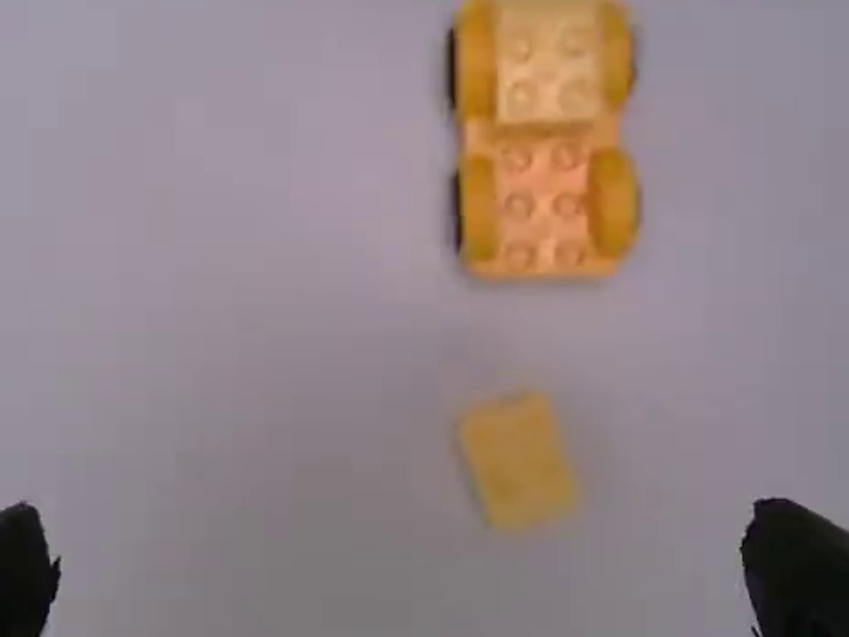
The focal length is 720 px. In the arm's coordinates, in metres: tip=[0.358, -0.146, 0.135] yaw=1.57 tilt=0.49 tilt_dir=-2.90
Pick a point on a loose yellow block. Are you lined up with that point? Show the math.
Loose yellow block: at (520, 463)
Spot straight below the gripper: (457, 382)
Error right in the image ≈ 0.021 m
Error up in the image ≈ -0.025 m
Image right, in the arm's axes = (cos(yaw), sin(yaw)) = (cos(1.57), sin(1.57)) = (0.001, 1.000)
Image up, in the arm's axes = (-sin(yaw), cos(yaw)) = (-1.000, 0.001)
Move = error right * image right + error up * image up = 0.021 * (0.001, 1.000) + (-0.025) * (-1.000, 0.001) = (0.025, 0.021) m
New position = tip + move = (0.358, -0.146) + (0.025, 0.021) = (0.383, -0.125) m
Length of the move = sqrt(0.025^2 + 0.021^2) = 0.033 m
Lined up (within 0.02 m)? 0.033 >= 0.02, so no
